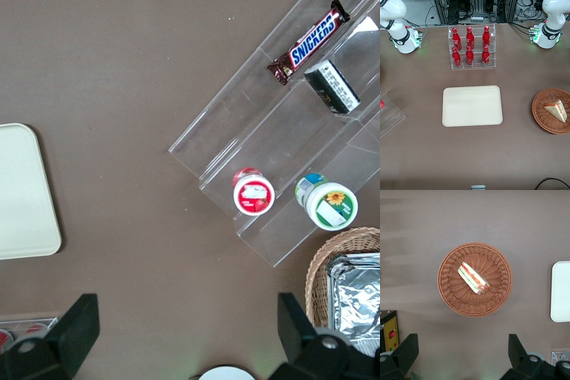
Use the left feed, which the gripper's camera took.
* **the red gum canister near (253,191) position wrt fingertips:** 68 millimeters right / 19 millimeters up / 258 millimeters forward
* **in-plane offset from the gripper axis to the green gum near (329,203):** 146 millimeters right / 14 millimeters up
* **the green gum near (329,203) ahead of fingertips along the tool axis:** 198 millimeters
